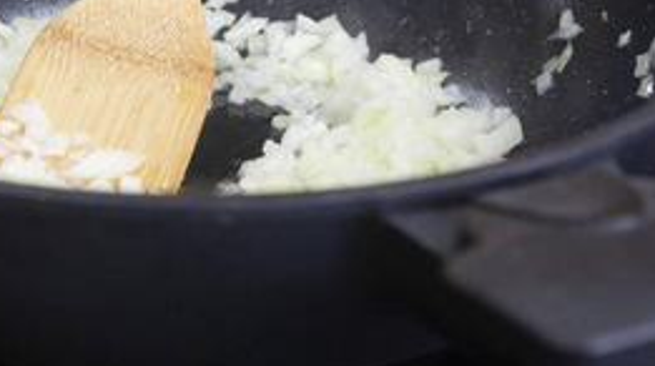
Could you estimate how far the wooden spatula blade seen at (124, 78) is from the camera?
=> About 0.485 meters.
